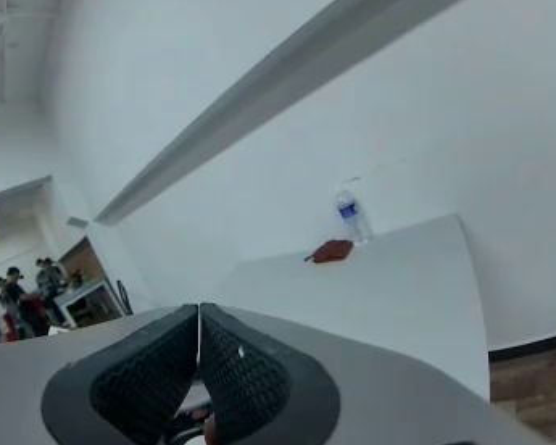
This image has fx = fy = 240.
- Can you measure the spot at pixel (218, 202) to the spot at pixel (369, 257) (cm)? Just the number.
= 65.5
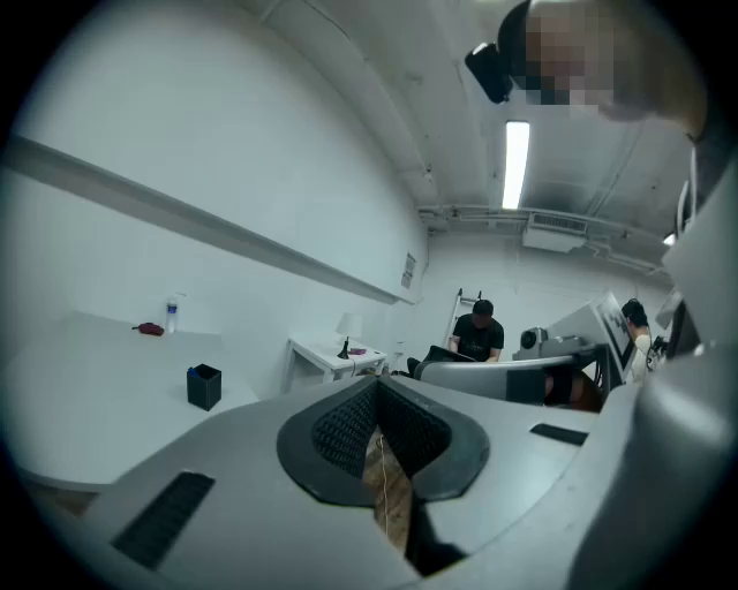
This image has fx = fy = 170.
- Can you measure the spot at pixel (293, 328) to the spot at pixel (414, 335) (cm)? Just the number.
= 220.7
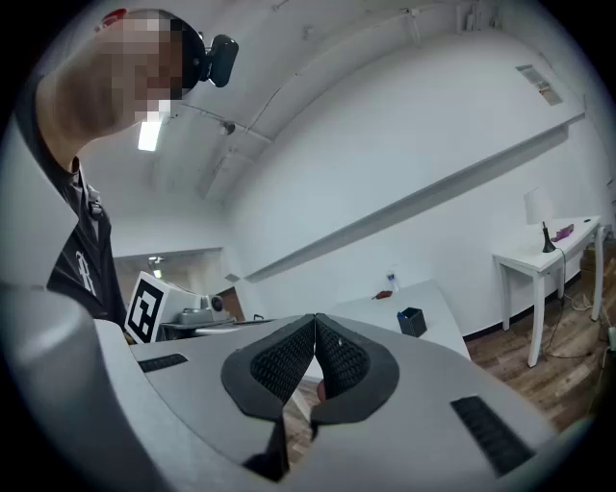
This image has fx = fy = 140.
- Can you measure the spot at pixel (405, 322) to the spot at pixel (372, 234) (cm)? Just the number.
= 74.6
